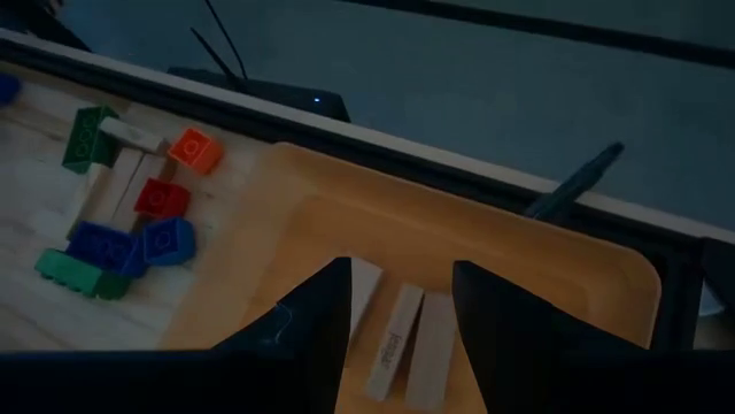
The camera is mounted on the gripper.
Operator: Side offset from my fingertips to the orange tray located at column 346, row 207?
Robot: Left 1.3 in.
Operator: Is the orange tray located at column 346, row 207 beyond where the jaws end up after a 5 in advance along their pointing direction? (yes/no)
Robot: Yes.
